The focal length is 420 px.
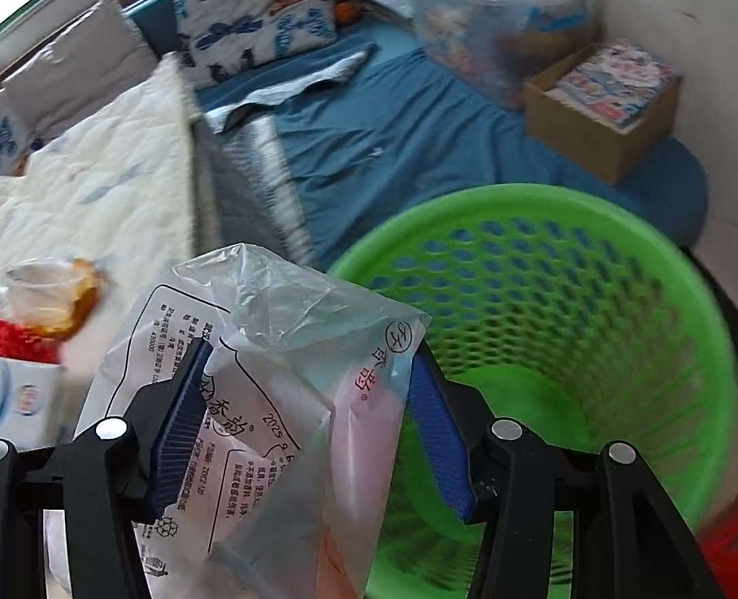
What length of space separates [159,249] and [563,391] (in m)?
0.40

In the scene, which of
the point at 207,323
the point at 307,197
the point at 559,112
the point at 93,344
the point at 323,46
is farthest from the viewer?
the point at 323,46

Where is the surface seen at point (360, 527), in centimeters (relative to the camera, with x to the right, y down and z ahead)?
(0.0, 6.0, 9.8)

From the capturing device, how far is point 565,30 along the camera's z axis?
59.4 cm

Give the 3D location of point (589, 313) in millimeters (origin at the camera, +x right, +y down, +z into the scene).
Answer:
(181, 17, 307)

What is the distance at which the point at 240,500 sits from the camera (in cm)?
10.4

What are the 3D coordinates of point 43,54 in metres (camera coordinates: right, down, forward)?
(-1.198, -0.889, 0.992)

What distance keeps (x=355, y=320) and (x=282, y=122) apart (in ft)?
2.93

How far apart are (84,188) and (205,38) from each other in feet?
3.73

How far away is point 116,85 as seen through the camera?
3.716ft

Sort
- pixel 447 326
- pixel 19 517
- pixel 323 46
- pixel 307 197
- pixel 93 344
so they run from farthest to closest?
pixel 323 46 > pixel 307 197 > pixel 447 326 > pixel 93 344 > pixel 19 517

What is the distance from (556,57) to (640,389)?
0.65 metres

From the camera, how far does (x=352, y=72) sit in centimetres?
95.0

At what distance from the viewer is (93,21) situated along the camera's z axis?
990 mm

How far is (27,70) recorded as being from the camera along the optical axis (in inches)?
38.75

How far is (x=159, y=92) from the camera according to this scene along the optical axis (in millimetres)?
421

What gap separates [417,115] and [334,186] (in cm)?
23.9

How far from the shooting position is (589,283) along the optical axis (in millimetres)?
289

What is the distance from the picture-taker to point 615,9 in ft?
1.86

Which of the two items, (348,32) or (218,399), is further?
(348,32)

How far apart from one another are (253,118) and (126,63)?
69.5 cm

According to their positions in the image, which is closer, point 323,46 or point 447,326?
point 447,326

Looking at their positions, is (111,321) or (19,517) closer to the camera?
(19,517)
